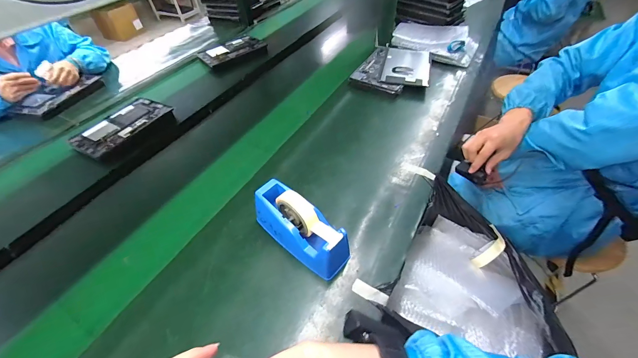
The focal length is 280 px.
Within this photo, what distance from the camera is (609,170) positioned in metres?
0.588

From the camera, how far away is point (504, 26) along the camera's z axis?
157.8 cm

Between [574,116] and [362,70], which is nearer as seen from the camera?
[574,116]

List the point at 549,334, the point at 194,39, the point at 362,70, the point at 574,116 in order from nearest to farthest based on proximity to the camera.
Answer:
the point at 549,334, the point at 574,116, the point at 362,70, the point at 194,39

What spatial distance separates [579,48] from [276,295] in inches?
35.51

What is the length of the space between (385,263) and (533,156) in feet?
1.456

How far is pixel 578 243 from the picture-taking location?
72.0 centimetres

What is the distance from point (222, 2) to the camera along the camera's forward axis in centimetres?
137.3

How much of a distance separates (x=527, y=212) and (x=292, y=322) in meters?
0.645

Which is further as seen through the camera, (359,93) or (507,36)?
(507,36)

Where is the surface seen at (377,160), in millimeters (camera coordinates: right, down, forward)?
(152, -48, 719)

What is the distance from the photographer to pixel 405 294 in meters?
0.589

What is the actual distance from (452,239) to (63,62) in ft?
4.632

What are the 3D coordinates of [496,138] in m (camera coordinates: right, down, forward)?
(0.381, -0.087, 0.598)

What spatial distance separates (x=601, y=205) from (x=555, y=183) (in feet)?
0.362

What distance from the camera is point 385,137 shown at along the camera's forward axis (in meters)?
0.785

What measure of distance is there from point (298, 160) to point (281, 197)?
206 mm

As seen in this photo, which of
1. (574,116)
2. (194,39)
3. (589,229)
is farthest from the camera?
(194,39)

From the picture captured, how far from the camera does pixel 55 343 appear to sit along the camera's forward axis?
17.62 inches

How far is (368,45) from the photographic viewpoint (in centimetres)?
108.3

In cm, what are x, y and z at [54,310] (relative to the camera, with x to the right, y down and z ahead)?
(-45.1, 22.5, 47.5)

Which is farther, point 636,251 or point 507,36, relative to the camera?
point 507,36

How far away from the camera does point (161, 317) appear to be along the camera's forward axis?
0.471m
